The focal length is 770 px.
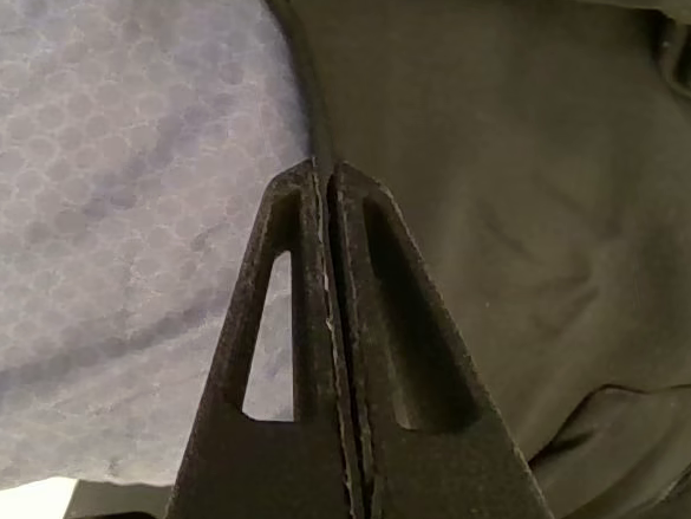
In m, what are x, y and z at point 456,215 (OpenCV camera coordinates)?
(0.033, -0.014, 0.242)

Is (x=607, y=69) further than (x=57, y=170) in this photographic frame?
Yes

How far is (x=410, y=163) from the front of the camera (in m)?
0.230

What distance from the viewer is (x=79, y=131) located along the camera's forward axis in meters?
0.190

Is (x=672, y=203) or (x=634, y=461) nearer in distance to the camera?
(x=672, y=203)

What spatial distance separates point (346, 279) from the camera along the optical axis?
9.9 centimetres

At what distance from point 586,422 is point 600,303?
63mm

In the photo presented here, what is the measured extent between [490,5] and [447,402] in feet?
0.561

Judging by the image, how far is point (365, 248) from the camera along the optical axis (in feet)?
0.338

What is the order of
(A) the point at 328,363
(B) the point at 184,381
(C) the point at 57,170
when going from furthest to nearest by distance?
(B) the point at 184,381, (C) the point at 57,170, (A) the point at 328,363

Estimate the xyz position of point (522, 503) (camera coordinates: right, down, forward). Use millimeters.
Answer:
(17, 24, 79)

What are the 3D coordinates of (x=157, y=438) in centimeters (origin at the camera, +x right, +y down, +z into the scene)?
(-6.4, 6.1, 26.2)

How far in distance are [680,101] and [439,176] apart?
0.108 meters

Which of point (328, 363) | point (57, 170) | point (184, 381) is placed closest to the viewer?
point (328, 363)

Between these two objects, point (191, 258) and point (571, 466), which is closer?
point (191, 258)

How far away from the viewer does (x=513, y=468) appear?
82mm

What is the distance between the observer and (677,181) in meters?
0.291

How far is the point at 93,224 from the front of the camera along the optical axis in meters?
0.202

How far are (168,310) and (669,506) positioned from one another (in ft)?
1.055

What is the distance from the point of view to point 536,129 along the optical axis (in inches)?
9.93

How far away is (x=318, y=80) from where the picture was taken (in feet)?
0.693

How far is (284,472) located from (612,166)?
224 millimetres
